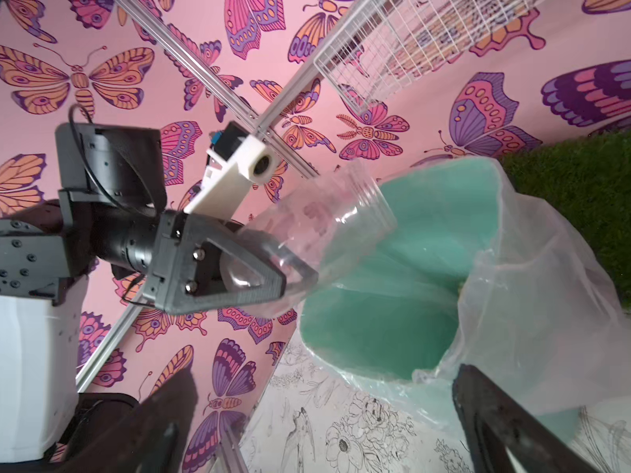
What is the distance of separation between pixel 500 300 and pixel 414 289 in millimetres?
227

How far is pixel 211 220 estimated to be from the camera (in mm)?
188

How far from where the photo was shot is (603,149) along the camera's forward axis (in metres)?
0.353

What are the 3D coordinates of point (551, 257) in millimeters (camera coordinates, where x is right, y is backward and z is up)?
(142, -154, -12)

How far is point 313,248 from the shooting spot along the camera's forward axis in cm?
18.0

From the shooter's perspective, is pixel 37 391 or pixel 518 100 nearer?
pixel 37 391

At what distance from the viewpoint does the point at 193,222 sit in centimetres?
18.1

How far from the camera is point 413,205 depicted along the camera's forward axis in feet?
1.098

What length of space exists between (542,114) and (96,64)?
0.928 metres

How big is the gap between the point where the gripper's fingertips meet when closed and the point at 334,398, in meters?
0.527

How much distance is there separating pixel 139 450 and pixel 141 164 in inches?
8.62

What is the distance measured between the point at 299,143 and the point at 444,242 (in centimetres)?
57.0

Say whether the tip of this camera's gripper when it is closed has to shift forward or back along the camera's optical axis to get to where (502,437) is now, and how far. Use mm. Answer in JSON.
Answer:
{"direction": "back", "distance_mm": 24}

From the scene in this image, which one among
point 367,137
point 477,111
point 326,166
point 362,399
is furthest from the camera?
point 326,166

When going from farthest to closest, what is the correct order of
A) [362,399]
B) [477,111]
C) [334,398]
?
[334,398]
[362,399]
[477,111]

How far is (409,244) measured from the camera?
38.3 centimetres

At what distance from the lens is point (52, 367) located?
0.864 feet

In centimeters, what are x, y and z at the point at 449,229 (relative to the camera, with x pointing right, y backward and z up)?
(17.4, -33.8, 0.9)

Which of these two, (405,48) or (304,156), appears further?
(304,156)

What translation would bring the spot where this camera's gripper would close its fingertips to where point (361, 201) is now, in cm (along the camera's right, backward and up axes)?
(2.6, -7.8, 7.1)

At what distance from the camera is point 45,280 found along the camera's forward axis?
0.229m

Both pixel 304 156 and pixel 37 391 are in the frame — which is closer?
pixel 37 391

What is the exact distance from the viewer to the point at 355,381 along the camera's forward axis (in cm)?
20.9

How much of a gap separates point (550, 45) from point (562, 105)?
3.54 inches

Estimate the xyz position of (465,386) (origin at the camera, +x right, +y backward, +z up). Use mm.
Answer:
(51, -89, -47)

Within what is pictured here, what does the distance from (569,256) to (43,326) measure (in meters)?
0.410

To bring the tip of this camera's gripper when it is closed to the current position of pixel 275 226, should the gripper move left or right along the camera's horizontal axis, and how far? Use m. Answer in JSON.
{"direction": "left", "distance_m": 0.032}
